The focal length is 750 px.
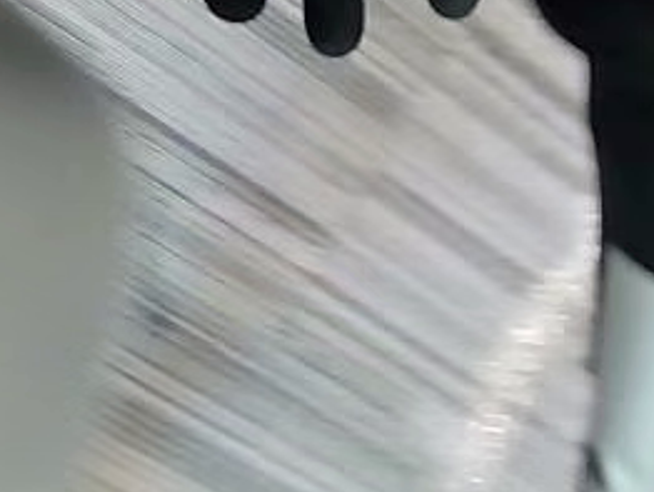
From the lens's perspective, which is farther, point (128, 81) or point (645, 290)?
point (128, 81)

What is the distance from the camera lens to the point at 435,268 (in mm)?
616

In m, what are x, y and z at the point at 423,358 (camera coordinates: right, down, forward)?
(0.079, 0.088, 0.617)

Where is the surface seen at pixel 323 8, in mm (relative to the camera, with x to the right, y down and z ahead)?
(-1, -60, 185)

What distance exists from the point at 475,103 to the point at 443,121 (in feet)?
0.113

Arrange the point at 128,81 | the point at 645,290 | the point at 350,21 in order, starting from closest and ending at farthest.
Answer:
the point at 645,290, the point at 350,21, the point at 128,81

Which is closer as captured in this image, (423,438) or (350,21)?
(350,21)

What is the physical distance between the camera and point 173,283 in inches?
22.12

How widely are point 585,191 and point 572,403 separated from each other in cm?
18.6

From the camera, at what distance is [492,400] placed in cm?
63.6

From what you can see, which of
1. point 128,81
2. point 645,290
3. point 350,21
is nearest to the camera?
point 645,290

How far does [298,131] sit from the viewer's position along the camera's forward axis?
0.580 meters

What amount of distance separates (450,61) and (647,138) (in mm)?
573

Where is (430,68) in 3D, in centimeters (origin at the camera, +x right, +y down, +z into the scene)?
(8.6, -14.8, 60.7)

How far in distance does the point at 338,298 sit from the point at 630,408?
0.522m

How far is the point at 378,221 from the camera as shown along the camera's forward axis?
601mm

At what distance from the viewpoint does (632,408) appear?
0.074m

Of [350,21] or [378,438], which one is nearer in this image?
[350,21]

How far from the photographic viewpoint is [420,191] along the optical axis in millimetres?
609

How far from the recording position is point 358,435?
605mm

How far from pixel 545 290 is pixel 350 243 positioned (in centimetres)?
18.2

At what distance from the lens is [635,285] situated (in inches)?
2.71
